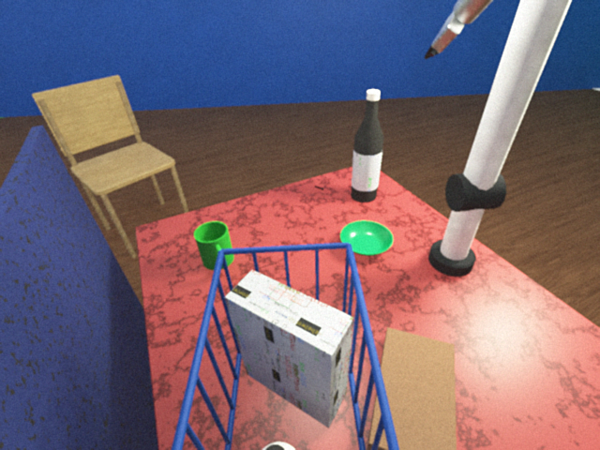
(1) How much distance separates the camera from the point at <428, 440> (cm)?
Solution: 44.2
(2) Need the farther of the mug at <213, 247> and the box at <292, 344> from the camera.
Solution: mug
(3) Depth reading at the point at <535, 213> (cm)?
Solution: 204.9
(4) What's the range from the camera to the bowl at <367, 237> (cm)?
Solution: 81.9
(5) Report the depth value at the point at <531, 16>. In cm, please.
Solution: 42.5
